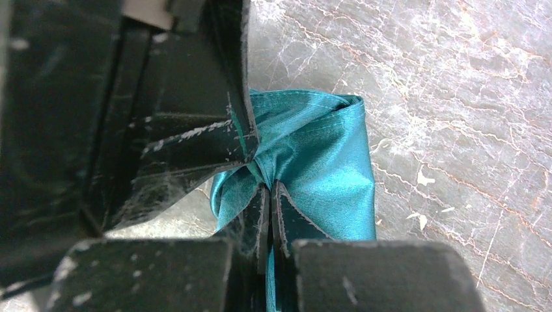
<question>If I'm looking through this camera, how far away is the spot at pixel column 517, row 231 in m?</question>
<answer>Roughly 0.167 m</answer>
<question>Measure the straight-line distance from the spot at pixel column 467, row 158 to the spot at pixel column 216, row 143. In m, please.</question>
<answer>Roughly 0.156 m</answer>
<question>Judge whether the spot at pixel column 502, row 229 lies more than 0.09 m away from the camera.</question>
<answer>Yes</answer>
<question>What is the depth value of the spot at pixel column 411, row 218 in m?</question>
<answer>Roughly 0.165 m</answer>
